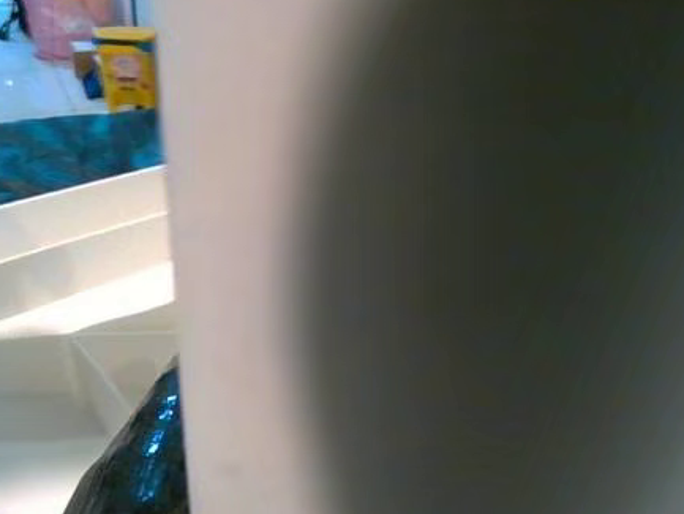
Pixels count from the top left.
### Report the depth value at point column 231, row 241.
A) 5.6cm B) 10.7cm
A

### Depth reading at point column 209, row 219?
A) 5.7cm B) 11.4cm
A

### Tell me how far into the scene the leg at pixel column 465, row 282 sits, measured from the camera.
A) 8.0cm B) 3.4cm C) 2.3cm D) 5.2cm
D

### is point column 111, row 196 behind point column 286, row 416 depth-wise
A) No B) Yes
B

